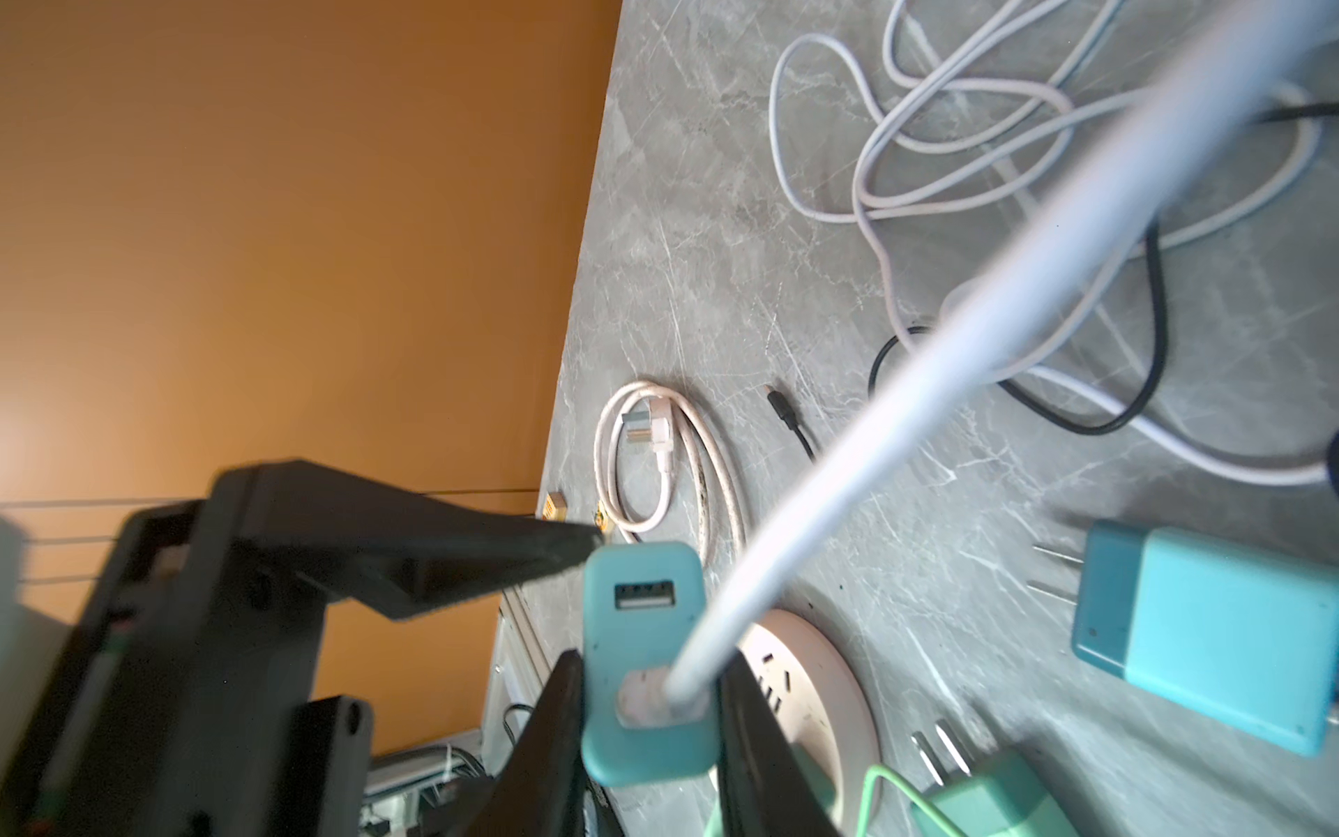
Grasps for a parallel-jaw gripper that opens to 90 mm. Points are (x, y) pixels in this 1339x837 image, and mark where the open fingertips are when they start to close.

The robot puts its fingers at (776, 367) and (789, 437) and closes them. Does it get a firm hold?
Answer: No

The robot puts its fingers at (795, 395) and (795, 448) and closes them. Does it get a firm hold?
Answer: No

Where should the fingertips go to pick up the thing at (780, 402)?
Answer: [[779, 438], [811, 404]]

